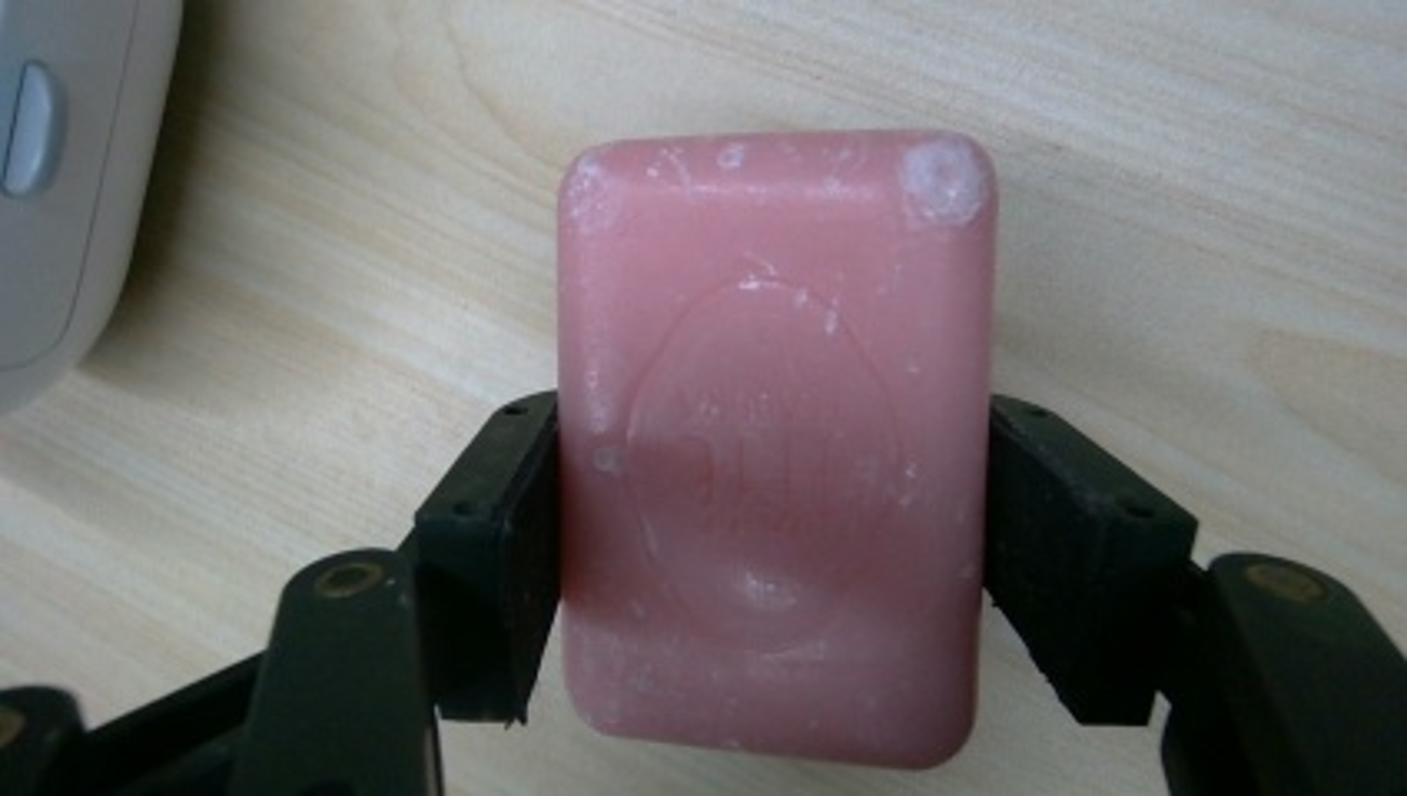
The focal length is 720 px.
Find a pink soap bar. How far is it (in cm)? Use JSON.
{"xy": [774, 257], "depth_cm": 7.9}
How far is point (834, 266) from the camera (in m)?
0.08
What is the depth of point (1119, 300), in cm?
12.2
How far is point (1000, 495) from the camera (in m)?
0.09
